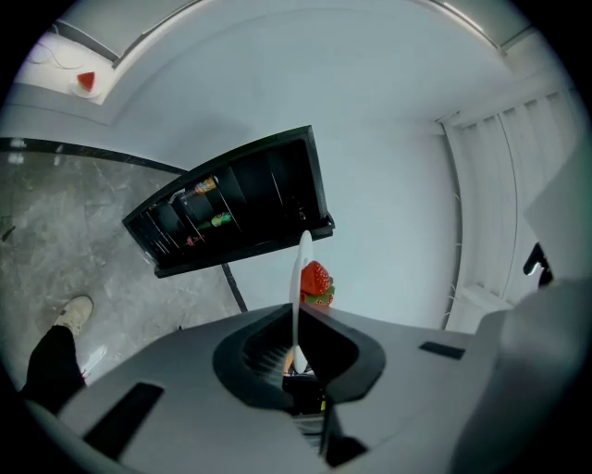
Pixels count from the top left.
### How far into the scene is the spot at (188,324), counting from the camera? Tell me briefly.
Roughly 80.5 centimeters from the viewpoint.

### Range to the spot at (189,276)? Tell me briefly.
Approximately 94.2 centimeters.

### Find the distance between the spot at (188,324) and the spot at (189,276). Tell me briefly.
38.1 centimeters

